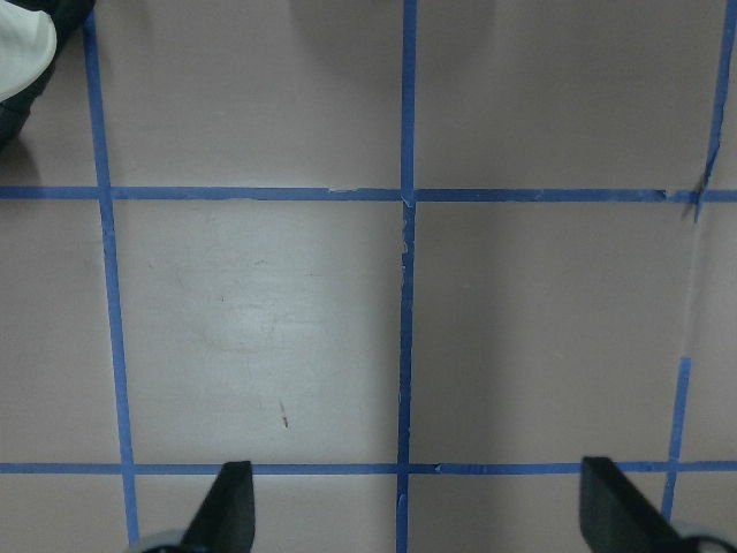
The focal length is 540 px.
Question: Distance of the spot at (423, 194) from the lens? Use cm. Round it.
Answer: 42 centimeters

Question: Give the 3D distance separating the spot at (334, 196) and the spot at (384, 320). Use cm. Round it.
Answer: 11 centimeters

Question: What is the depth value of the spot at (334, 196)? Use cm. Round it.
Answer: 42 centimeters

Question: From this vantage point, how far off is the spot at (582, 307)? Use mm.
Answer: 447 millimeters

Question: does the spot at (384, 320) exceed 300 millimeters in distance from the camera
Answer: yes

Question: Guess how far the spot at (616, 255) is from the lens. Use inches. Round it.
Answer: 17 inches

